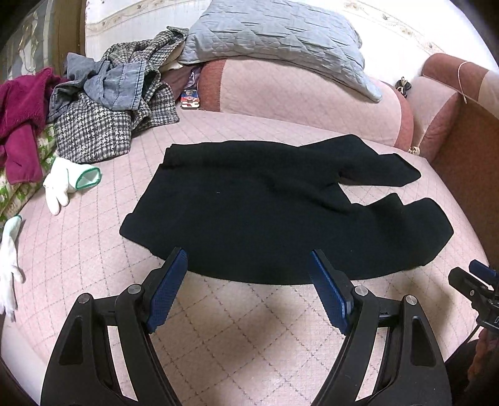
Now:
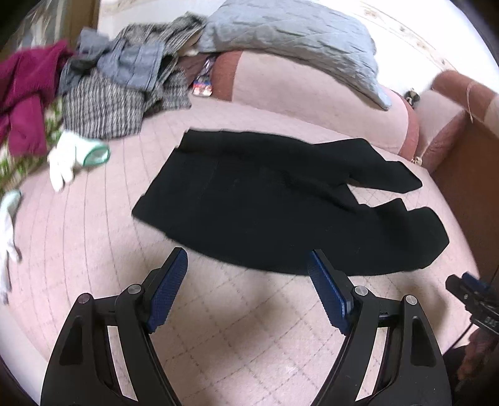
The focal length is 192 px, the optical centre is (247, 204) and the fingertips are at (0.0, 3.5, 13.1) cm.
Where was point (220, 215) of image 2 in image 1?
[203, 229]
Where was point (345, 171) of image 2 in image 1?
[335, 171]
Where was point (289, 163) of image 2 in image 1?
[273, 168]
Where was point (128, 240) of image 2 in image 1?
[118, 258]
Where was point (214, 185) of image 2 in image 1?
[198, 199]
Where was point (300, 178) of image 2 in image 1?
[286, 183]
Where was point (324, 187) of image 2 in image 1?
[312, 189]
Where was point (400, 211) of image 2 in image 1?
[397, 206]
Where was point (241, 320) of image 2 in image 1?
[224, 332]
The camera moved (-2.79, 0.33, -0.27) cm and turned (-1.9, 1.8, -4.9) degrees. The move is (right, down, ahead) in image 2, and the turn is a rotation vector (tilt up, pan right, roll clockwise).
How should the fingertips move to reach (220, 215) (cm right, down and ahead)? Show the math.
Match in image 1: (203, 229)
Lens distortion: small
Corrected for the turn = (203, 229) rotated by (1.9, -1.8, 4.9) degrees = (195, 219)
Shift in x = 195 - 220 = -25 px
Pixels from centre = 195 - 247 = -52 px
Depth = (focal length · move right - pixels from centre · move ahead) / shift = (192 · (-2.79) - (-52) · (-0.27)) / (-25) = (-535.68 - 14.04) / (-25) = -549.72 / (-25) = 22.0 cm
Right of the camera = (x - centre x) · depth / focal length = (220 - 247) · 22.0 / 192 = -3.1 cm
Down from the camera = (y - centre y) · depth / focal length = (215 - 204) · 22.0 / 192 = 1.3 cm
Offset = (right, down, depth) - fingertips = (-3.1, 1.3, 22.0) - (0.0, 3.5, 13.1) = (-3.1, -2.2, 8.9) cm
Between the fingers? no
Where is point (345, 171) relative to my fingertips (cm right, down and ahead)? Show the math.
Match in image 1: (335, 171)
Lens distortion: too large to triangulate
Depth ≈ 29.0 cm
Right of the camera ≈ 16.5 cm
Down from the camera ≈ -5.5 cm
Offset = (right, down, depth) - fingertips = (16.5, -5.5, 29.0) - (0.0, 3.5, 13.1) = (16.5, -9.0, 15.9) cm
Between the fingers? no
